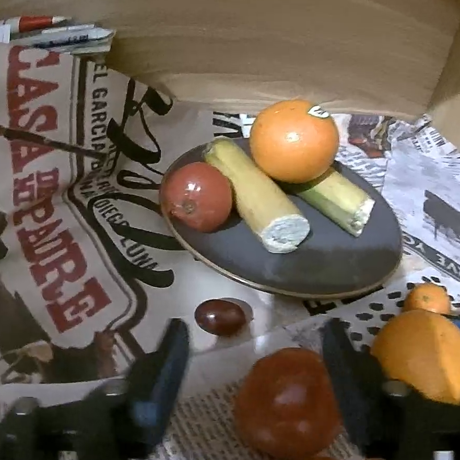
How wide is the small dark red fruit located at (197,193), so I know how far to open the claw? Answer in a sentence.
In reality, the small dark red fruit located at (197,193) is 4.9 cm wide.
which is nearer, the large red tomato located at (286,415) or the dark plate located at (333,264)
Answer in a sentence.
From the camera's viewpoint, the closer of the large red tomato located at (286,415) and the dark plate located at (333,264) is the large red tomato.
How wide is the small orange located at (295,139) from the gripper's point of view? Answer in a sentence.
The small orange located at (295,139) is approximately 6.2 cm in width.
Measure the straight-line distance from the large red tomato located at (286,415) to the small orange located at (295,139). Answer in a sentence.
The real-world distance between the large red tomato located at (286,415) and the small orange located at (295,139) is approximately 16.6 cm.
